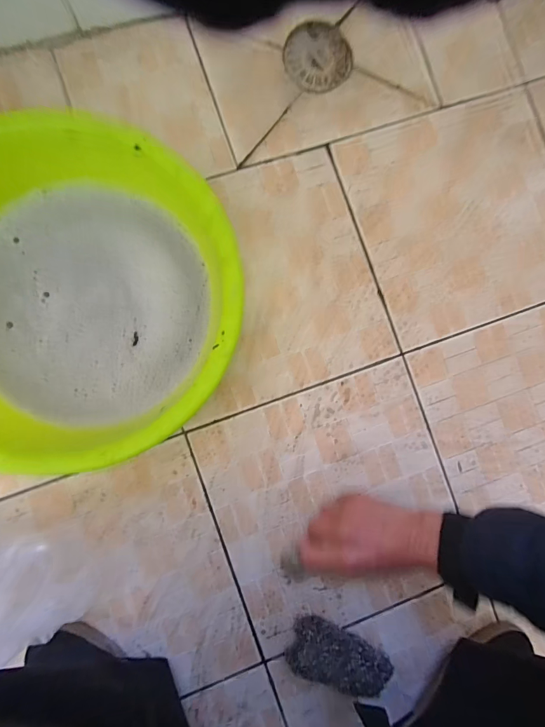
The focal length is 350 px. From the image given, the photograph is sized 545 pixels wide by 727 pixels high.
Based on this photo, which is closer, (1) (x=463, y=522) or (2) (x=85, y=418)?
(1) (x=463, y=522)

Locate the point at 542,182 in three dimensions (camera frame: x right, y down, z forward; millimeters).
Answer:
(387, -260, 508)

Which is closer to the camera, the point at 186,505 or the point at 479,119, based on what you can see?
the point at 186,505

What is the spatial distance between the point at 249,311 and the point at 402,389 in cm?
22.9

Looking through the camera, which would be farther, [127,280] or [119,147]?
[127,280]

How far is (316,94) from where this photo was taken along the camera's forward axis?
0.497 m

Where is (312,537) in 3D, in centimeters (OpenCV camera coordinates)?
(4.8, 21.1, 42.8)

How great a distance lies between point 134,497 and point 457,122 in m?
0.669

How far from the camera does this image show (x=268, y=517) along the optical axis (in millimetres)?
454

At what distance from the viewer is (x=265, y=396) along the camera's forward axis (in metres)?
0.460

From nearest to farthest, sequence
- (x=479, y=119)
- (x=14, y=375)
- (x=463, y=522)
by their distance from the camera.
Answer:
(x=463, y=522) < (x=14, y=375) < (x=479, y=119)

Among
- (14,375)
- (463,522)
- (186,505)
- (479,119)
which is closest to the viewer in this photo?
(463,522)

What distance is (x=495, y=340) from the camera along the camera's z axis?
0.495 m

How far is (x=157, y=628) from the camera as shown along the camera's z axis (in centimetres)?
43.9

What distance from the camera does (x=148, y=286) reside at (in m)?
0.414

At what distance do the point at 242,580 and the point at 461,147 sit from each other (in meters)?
0.660

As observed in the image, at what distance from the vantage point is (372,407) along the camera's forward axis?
0.472 m

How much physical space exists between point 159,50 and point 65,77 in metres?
0.128

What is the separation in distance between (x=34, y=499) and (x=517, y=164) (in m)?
0.785

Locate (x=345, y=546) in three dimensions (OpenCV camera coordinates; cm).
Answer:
(7.9, 19.9, 38.4)

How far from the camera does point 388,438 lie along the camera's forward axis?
474mm

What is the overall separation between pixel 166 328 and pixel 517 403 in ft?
1.583

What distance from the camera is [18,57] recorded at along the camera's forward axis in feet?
1.497
